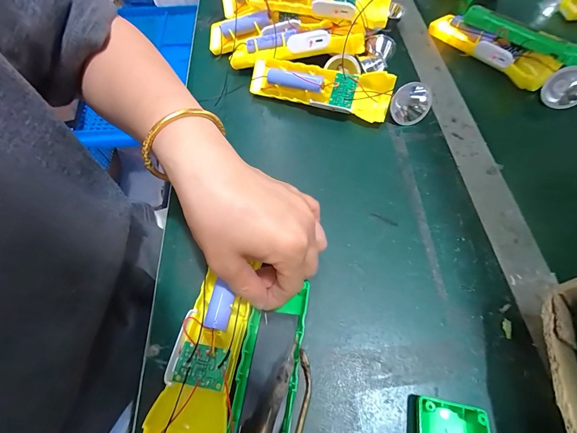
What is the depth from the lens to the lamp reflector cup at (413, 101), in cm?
32.6
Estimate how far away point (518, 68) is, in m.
0.374
